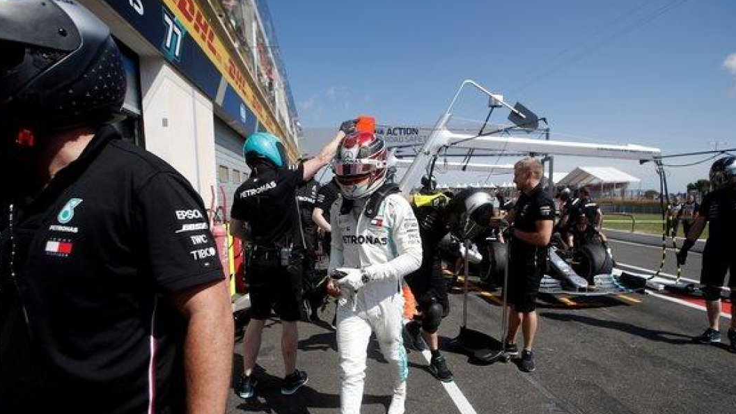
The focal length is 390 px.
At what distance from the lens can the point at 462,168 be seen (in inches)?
511

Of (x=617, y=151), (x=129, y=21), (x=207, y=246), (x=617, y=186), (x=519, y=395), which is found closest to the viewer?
(x=207, y=246)

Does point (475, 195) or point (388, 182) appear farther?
point (475, 195)

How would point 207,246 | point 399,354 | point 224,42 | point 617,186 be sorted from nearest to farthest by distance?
1. point 207,246
2. point 399,354
3. point 224,42
4. point 617,186

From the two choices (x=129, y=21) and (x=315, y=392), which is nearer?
(x=315, y=392)

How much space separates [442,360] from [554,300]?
3409 mm

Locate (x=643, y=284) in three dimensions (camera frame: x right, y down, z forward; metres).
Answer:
(4.32, 1.21, 6.01)

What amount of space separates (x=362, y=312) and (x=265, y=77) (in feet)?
51.8

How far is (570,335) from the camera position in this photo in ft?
15.3

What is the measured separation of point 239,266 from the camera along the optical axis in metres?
6.07

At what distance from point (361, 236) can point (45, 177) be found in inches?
73.0

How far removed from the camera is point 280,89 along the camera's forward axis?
23.1 metres

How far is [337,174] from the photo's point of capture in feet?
8.74

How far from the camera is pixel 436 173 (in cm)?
1296

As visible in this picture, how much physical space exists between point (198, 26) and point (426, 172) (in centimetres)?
603

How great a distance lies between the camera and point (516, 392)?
3325 millimetres

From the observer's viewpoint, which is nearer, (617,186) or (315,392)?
(315,392)

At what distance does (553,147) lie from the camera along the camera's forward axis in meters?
10.2

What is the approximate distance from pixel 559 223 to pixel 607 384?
5587 millimetres

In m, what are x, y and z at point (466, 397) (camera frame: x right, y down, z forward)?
(0.82, 1.60, 3.24)

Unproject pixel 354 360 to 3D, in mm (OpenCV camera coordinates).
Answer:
(-80, 964, 2453)

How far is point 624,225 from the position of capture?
24017 millimetres

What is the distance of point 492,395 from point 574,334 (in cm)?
204
